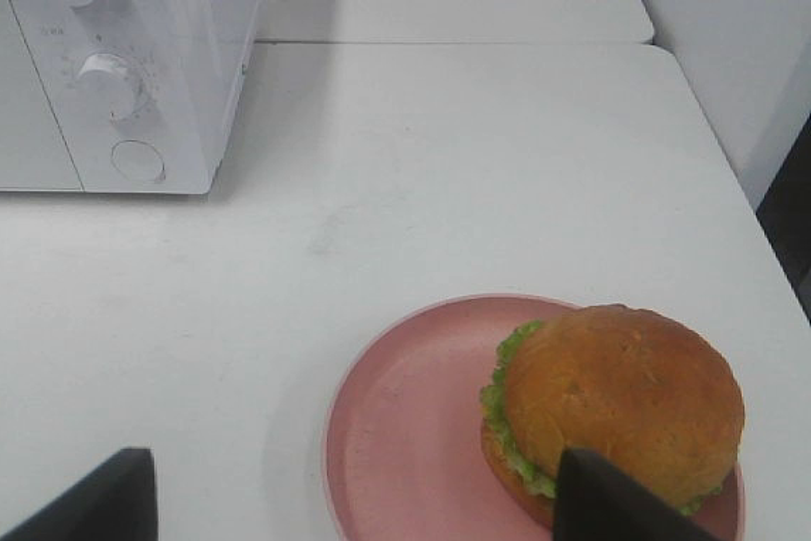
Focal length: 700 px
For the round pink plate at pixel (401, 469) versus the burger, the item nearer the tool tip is the burger.
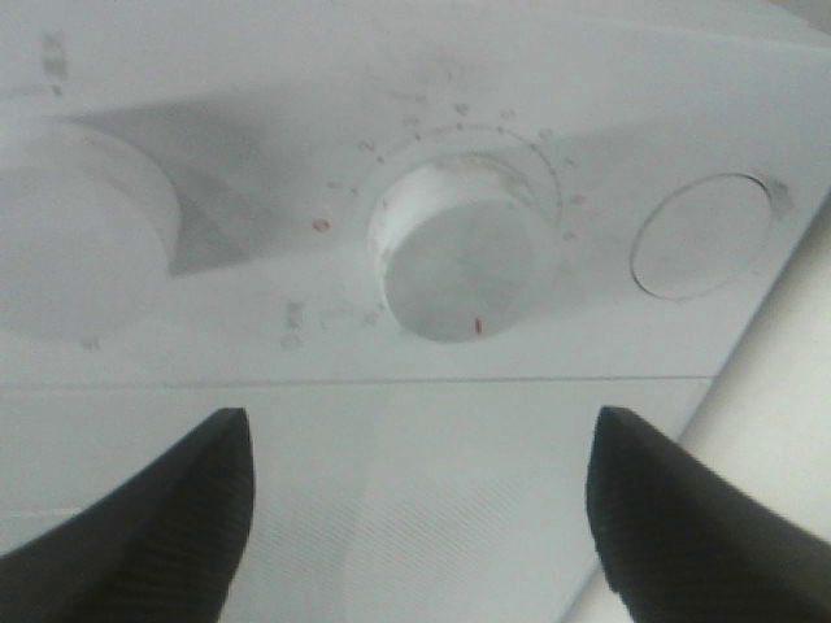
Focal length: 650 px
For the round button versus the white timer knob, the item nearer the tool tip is the white timer knob.
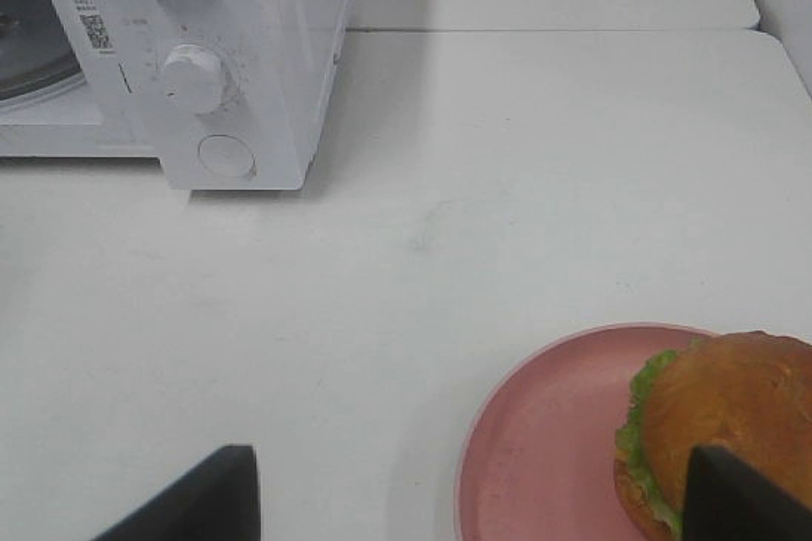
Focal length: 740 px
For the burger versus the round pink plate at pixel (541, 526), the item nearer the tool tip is the burger.
